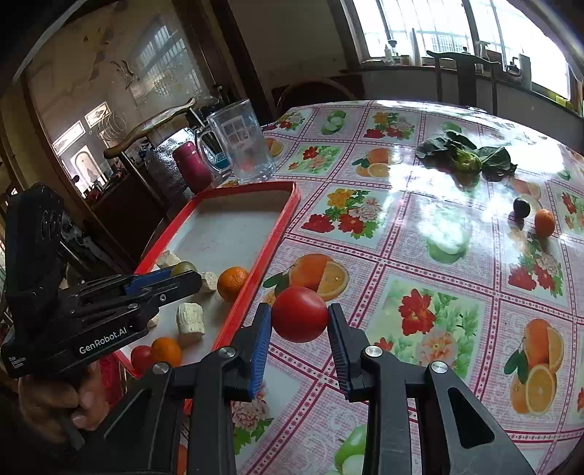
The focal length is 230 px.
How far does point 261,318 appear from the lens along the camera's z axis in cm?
10.6

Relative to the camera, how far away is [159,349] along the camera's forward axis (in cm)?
17.3

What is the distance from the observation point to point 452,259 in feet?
0.612

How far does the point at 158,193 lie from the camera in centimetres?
67.2

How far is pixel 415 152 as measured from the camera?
317 millimetres

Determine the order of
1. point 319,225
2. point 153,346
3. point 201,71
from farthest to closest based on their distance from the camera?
1. point 201,71
2. point 319,225
3. point 153,346

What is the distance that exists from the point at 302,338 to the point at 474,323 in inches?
5.92

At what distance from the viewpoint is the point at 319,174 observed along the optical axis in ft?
1.165

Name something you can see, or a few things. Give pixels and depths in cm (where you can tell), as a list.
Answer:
- small red fruit [141,358]: 17.7 cm
- red tomato [300,312]: 11.2 cm
- dark plum [521,206]
- small orange [544,221]
- counter [419,263]: 19.7 cm

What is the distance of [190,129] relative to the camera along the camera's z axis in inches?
30.09

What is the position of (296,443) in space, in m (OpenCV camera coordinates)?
(-0.001, 0.142, 0.122)

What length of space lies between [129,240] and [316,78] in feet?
5.534

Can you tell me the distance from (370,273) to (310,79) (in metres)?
1.776

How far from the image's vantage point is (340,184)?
32.1 centimetres

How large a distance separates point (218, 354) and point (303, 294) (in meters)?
0.056

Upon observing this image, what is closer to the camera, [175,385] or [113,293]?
[175,385]

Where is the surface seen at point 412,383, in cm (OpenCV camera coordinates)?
(4.2, 4.8, 6.4)

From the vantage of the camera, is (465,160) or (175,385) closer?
(175,385)
